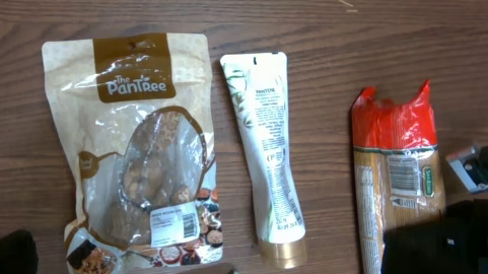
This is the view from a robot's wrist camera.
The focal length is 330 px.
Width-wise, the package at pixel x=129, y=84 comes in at 0.13 m.
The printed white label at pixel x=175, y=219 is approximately 0.05 m in width.
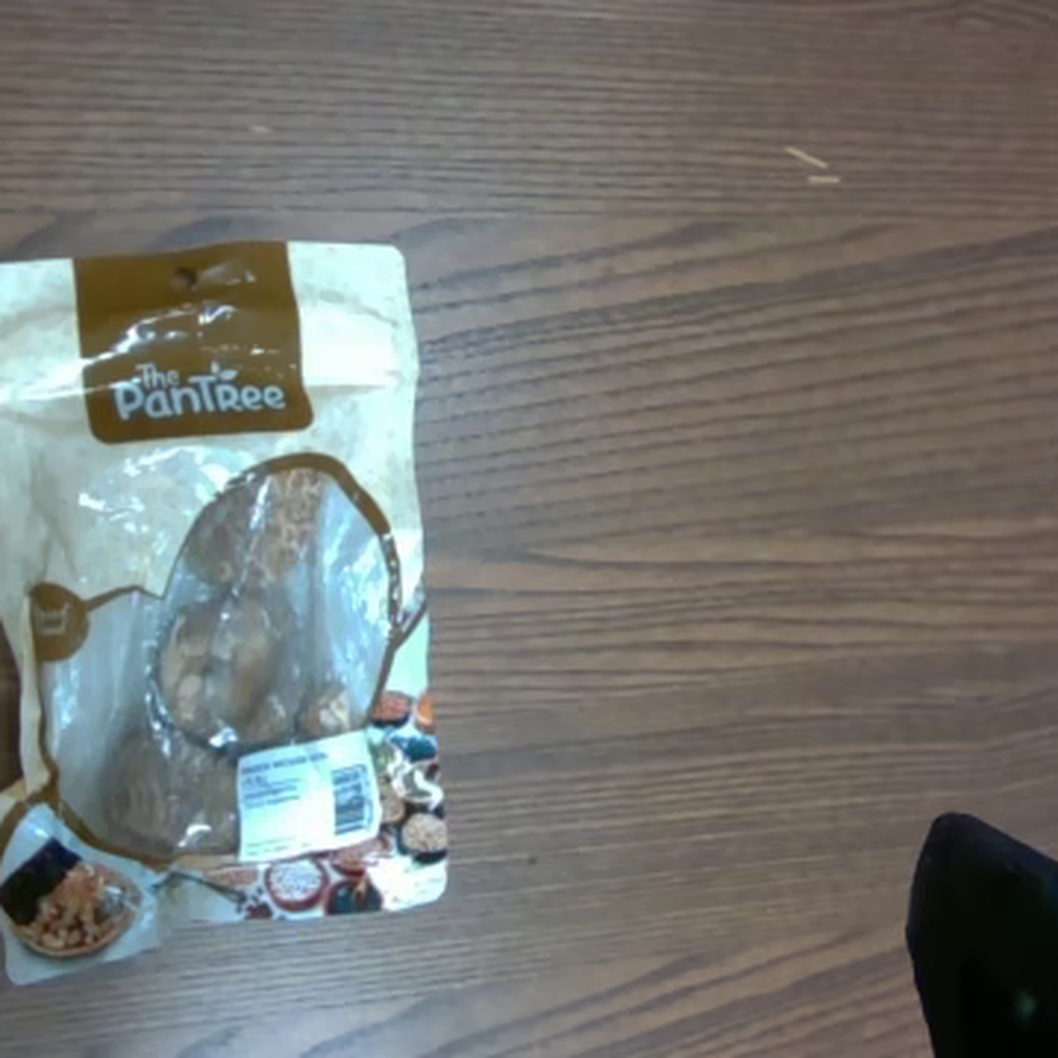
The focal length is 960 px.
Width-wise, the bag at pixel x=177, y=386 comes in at 0.13 m.
